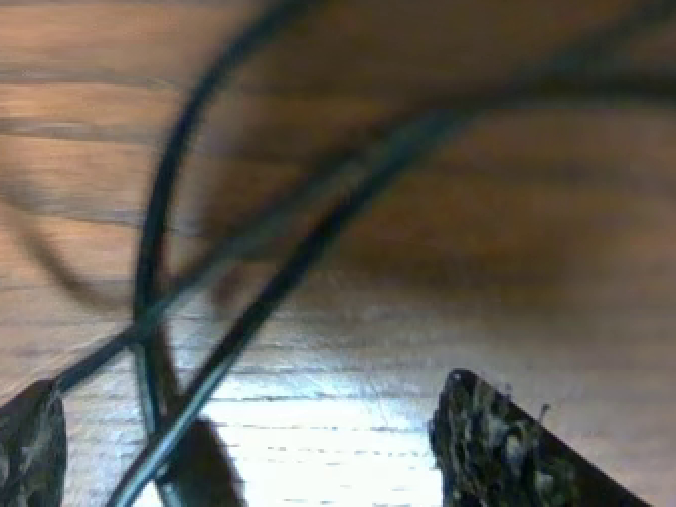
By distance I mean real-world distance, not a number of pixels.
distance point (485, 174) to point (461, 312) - 0.028m
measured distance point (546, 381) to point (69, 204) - 0.105m
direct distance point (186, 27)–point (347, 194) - 0.049m
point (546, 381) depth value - 0.135m
